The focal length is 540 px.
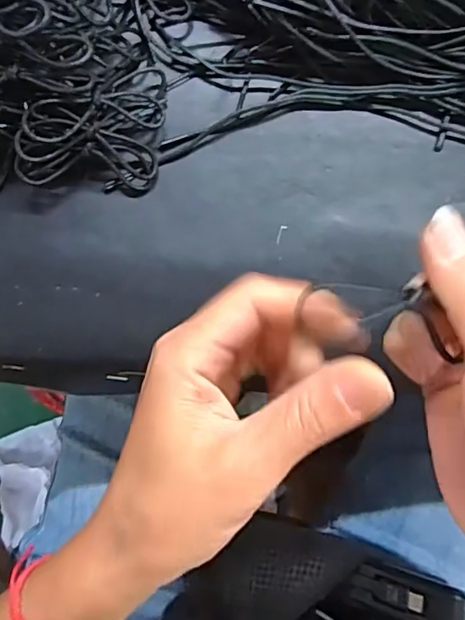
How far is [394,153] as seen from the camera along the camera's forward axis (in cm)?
29.1

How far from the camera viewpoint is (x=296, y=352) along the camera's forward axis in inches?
8.33

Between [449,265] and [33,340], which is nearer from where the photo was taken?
[449,265]

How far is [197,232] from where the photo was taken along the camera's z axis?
28.3 cm

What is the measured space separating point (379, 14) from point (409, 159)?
79 mm

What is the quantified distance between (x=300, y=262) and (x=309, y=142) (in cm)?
6.6

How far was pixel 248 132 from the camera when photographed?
0.931 ft

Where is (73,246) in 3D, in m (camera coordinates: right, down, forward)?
(-0.082, -0.034, 0.274)

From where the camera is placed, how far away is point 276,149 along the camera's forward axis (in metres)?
0.28

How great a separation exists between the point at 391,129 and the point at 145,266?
155 mm

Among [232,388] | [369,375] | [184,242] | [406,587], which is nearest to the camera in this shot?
[369,375]

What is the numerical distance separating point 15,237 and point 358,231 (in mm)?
178

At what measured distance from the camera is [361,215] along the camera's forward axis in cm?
28.5

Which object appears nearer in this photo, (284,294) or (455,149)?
(284,294)

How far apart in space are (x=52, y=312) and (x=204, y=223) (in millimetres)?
90

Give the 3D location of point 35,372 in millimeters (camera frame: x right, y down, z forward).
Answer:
(-100, 30, 279)

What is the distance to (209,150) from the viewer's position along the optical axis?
0.28 metres

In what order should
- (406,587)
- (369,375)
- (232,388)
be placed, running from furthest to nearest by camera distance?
(406,587), (232,388), (369,375)

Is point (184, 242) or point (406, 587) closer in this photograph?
point (184, 242)

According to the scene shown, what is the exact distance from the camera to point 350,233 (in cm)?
28.4

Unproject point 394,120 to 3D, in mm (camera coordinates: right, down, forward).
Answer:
(91, -107, 292)

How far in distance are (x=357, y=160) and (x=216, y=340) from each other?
0.15 metres

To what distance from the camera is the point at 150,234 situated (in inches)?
11.06
